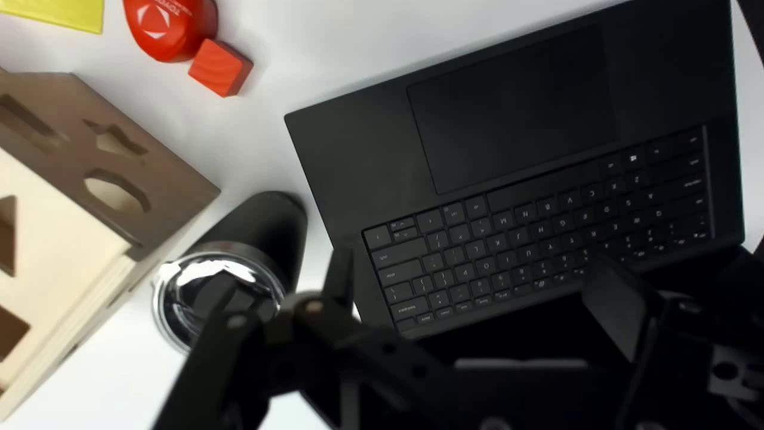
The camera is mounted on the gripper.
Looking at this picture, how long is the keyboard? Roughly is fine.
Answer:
I'd guess 29 cm.
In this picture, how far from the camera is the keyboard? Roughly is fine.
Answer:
I'd estimate 38 cm.
